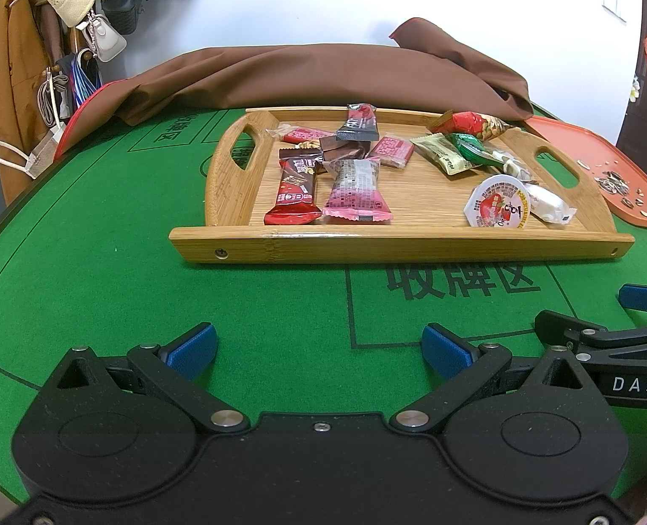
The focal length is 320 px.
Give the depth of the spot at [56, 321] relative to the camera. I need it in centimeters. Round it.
16 centimeters
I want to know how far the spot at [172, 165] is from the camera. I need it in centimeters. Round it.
31 centimeters
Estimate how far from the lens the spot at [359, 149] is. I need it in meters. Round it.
0.26 meters
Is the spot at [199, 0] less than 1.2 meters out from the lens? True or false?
true
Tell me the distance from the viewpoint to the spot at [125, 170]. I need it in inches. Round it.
12 inches
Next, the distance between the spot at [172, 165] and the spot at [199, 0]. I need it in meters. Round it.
0.83 meters
